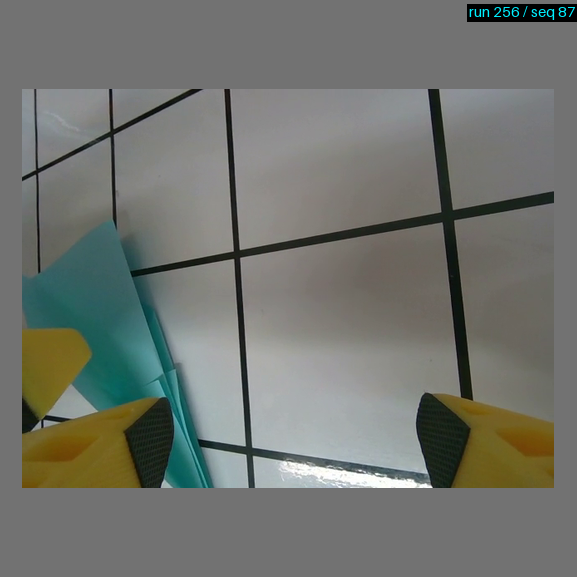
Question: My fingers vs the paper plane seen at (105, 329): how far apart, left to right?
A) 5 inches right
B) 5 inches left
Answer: B) 5 inches left

